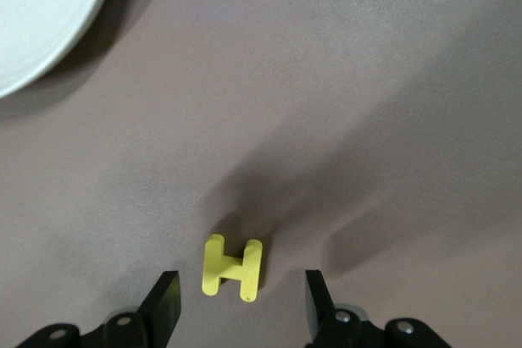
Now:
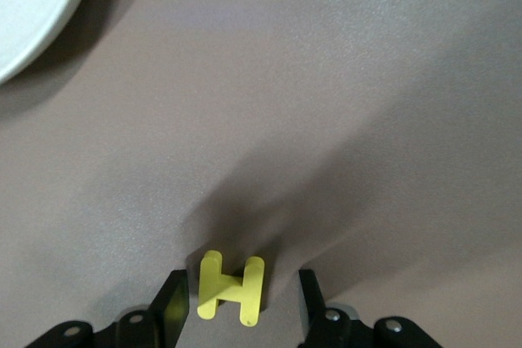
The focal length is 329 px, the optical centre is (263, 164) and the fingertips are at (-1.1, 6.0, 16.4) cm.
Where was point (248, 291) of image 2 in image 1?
[248, 270]
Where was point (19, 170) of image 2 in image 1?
[41, 161]
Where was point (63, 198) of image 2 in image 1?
[81, 187]
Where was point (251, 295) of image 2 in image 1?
[250, 273]
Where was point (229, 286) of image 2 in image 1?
[230, 266]
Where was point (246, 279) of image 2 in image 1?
[246, 260]
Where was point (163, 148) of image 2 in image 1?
[172, 141]
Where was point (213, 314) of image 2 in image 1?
[216, 291]
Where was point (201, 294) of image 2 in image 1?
[205, 272]
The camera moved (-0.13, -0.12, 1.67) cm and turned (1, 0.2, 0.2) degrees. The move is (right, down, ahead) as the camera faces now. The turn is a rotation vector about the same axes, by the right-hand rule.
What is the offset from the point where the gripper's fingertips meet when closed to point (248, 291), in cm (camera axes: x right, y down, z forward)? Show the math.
Same point in image 1: (248, 270)
Lens distortion: small
Without the rotation = (248, 270) rotated by (-1, -0.2, -0.2) degrees = (247, 276)
Disparity in y = 276 - 291 = -15 px
Pixels from centre = 276 - 164 = 112 px
Depth = (focal length * move down - pixels from centre * move ahead) / disparity = (329 * (-0.12) - 112 * 1.67) / (-15) = (-39.48 - 187.04) / (-15) = -226.52 / (-15) = 15.1 cm
Right of the camera = (x - centre x) * depth / focal length = (248 - 263) * 15.1 / 329 = -0.7 cm
Down from the camera = (y - centre y) * depth / focal length = (291 - 164) * 15.1 / 329 = 5.8 cm
Offset = (right, down, depth) - fingertips = (-0.7, 5.8, 15.1) - (-1.1, 6.0, 16.4) = (0.4, -0.2, -1.3) cm
Between the fingers? yes
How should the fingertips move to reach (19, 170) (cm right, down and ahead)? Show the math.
Same point in image 1: (41, 161)
Lens distortion: small
Without the rotation = (41, 161) rotated by (-1, -0.2, -0.2) degrees = (39, 168)
Disparity in x = 39 - 19 = 20 px
Pixels from centre = 39 - 263 = -224 px
Depth = (focal length * move right - pixels from centre * move ahead) / disparity = (329 * (-0.13) - (-224) * 1.67) / 20 = (-42.77 - (-374.08)) / 20 = 331.31 / 20 = 16.6 cm
Right of the camera: about -12.5 cm
Down from the camera: about 0.3 cm
Offset = (right, down, depth) - fingertips = (-12.5, 0.3, 16.6) - (-1.1, 6.0, 16.4) = (-11.4, -5.7, 0.2) cm
Between the fingers? no
